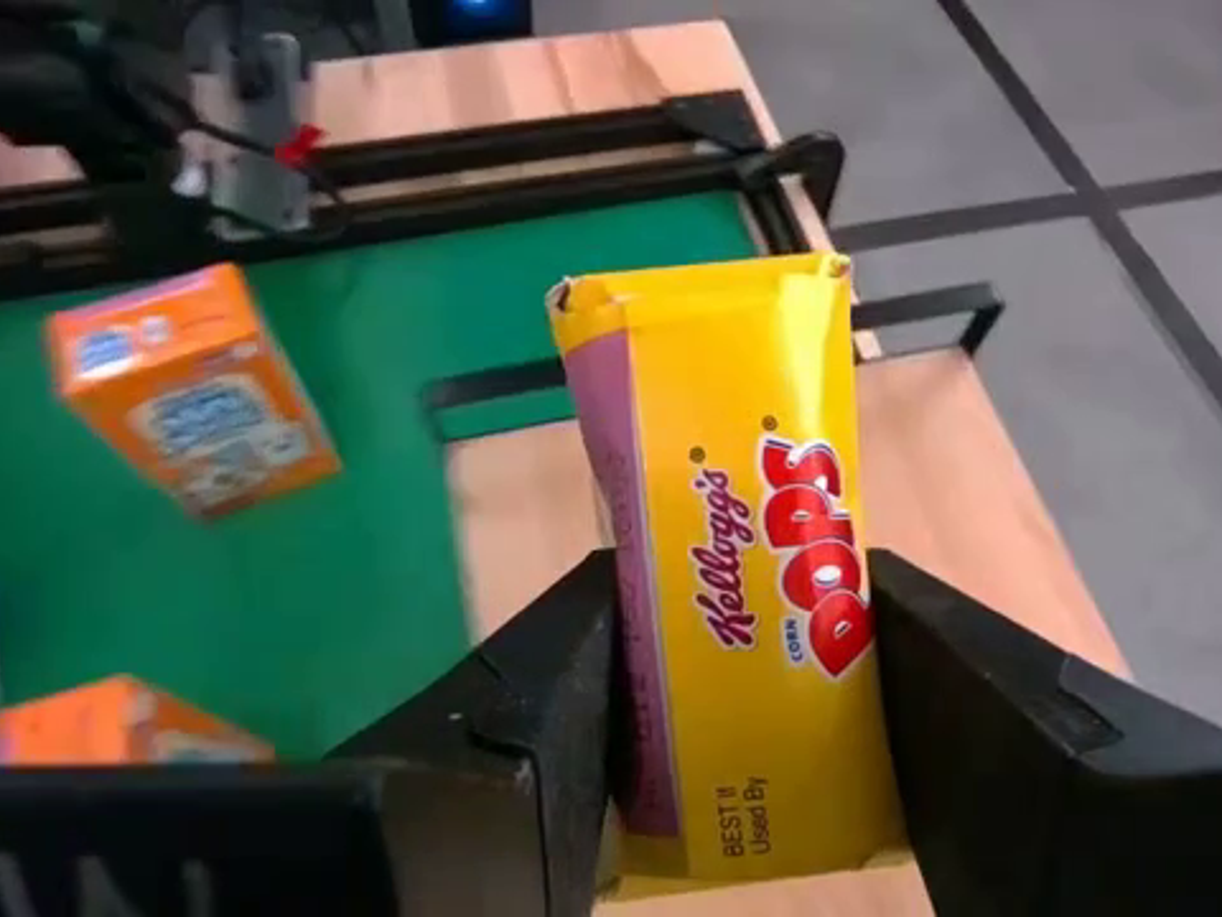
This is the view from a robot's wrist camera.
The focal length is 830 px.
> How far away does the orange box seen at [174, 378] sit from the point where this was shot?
From the viewpoint of this photo, the orange box seen at [174, 378] is 13.1 inches away.
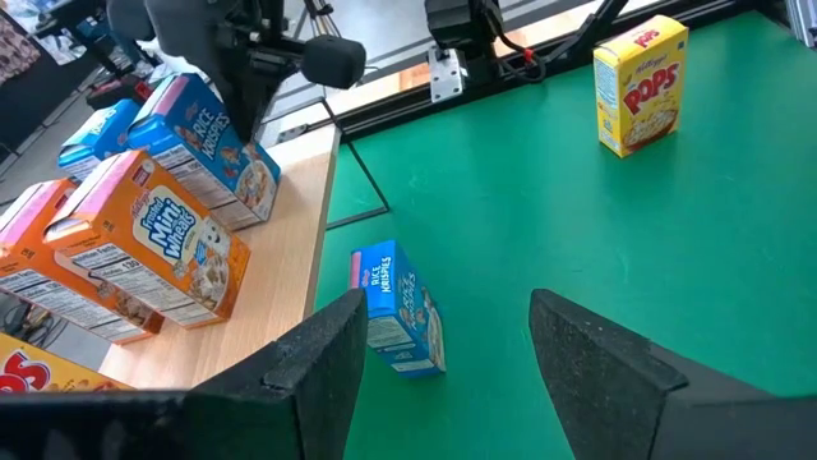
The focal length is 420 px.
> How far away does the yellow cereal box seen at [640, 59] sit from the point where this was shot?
From the viewpoint of this photo, the yellow cereal box seen at [640, 59] is 15.4 inches away.
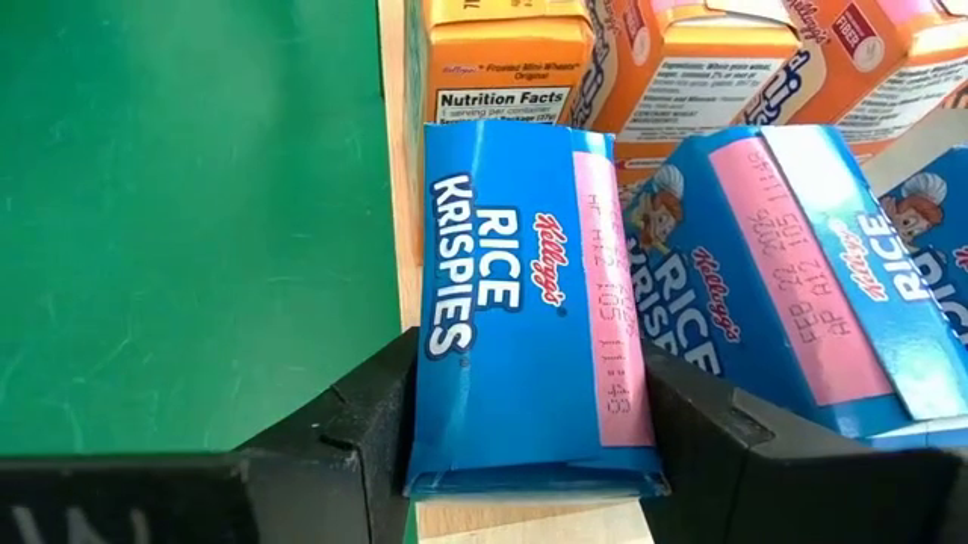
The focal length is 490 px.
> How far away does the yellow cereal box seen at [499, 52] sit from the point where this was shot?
From the viewpoint of this photo, the yellow cereal box seen at [499, 52] is 4.5 inches away.
